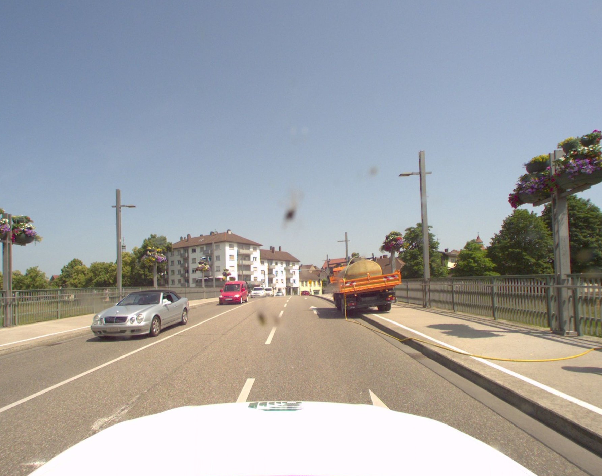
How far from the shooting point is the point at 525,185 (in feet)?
27.5

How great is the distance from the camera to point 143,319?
8881 millimetres

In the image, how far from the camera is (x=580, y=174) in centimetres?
718

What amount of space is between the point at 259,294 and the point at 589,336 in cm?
3684

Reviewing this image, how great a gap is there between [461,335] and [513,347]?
1388 millimetres

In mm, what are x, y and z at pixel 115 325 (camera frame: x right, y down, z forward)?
(-5382, 2483, 8704)

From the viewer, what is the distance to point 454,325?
29.8ft

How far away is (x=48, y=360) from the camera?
615 centimetres

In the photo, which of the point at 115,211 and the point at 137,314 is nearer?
the point at 137,314

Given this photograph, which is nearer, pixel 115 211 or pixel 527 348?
pixel 527 348

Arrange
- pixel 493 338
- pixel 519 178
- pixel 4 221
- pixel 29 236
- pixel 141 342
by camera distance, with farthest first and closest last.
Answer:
1. pixel 29 236
2. pixel 4 221
3. pixel 519 178
4. pixel 141 342
5. pixel 493 338

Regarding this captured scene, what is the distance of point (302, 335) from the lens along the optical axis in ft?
28.6

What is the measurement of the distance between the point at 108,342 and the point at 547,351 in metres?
9.84

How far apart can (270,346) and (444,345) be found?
11.9 feet

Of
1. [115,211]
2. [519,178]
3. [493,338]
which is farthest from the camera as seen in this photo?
[115,211]

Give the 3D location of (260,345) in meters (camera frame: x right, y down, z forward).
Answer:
(-0.97, 2.49, 7.36)

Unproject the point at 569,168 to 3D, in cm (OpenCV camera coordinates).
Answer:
(516, -127, 710)

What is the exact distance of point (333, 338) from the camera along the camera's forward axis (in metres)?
8.30

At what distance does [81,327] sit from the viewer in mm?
10576

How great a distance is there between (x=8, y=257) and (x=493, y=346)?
14752 mm

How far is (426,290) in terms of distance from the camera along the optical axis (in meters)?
14.9

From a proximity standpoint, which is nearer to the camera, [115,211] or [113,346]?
[113,346]

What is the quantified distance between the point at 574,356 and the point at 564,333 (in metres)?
2.28
